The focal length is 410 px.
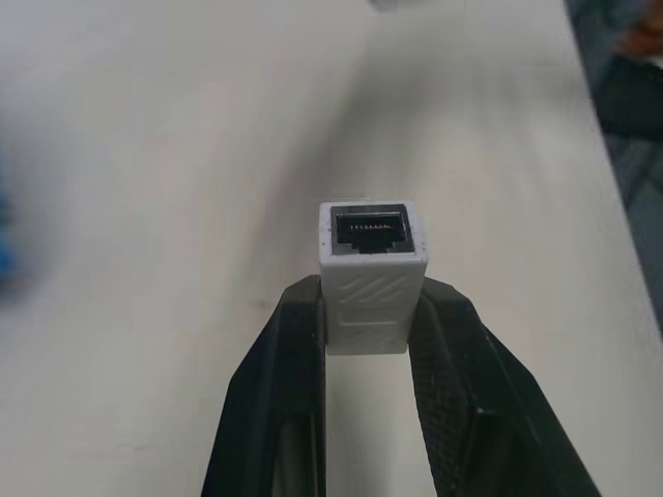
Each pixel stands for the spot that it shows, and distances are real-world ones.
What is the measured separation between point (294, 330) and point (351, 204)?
0.029 metres

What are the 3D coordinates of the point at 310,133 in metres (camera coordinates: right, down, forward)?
(-0.013, -0.070, 0.244)

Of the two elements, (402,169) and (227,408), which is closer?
(227,408)

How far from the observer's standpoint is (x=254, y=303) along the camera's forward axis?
0.164 m

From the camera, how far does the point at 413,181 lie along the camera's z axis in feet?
0.730

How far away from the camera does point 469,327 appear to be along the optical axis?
71 millimetres

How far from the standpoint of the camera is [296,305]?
7.8 cm

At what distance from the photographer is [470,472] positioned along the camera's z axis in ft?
0.205

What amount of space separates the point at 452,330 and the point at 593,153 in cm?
24.3

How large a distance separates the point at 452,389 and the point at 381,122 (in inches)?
8.60

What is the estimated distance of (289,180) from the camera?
215mm

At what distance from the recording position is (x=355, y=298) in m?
0.084

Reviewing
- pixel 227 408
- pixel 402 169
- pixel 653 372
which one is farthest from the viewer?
pixel 402 169

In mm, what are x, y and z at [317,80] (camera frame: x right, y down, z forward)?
(-10, -119, 284)

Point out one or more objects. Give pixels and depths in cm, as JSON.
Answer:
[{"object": "white coupler", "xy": [371, 271], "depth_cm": 7.8}]

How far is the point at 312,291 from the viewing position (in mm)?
84

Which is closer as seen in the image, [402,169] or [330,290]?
[330,290]
